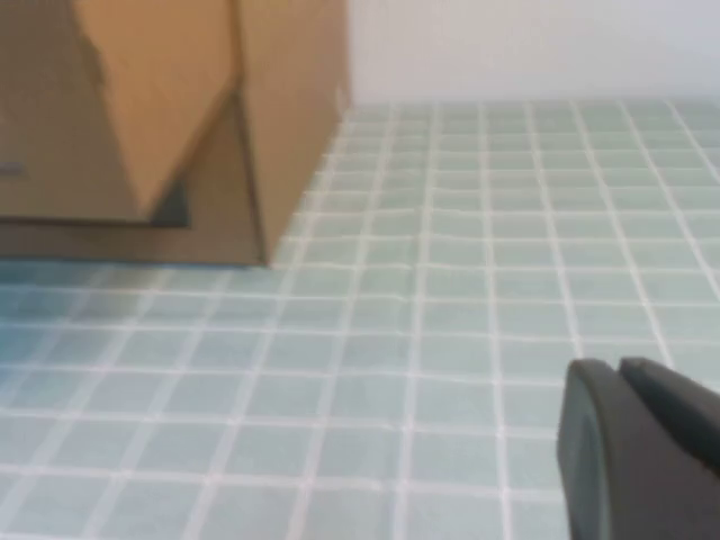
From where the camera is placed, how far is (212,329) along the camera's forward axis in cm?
44.5

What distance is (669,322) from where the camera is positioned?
420mm

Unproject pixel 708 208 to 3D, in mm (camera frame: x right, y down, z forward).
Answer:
(276, -53, 529)

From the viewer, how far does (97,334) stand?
0.448 meters

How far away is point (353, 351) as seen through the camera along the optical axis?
0.416 meters

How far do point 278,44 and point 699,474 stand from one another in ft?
1.512

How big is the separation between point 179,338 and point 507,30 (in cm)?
49.1

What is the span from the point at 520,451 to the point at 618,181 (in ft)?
1.056

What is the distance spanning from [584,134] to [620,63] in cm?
11.4

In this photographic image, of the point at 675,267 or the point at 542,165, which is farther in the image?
the point at 542,165

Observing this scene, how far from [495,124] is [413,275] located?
28.9 centimetres

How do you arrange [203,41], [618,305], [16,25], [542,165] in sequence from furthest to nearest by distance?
[542,165], [618,305], [203,41], [16,25]

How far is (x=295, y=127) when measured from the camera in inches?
21.67

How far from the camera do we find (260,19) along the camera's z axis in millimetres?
447

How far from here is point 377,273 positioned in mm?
485

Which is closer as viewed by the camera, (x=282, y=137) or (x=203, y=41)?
(x=203, y=41)

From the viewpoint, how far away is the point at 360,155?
660mm

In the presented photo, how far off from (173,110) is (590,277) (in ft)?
0.963

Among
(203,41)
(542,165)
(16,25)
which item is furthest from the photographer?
(542,165)

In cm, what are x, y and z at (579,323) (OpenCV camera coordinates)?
(14.2, 2.8, 42.5)

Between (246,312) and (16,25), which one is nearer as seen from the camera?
(16,25)

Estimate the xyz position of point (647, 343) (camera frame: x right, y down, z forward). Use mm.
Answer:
(175, 39, 404)

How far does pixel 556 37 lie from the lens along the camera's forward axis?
71.2 centimetres
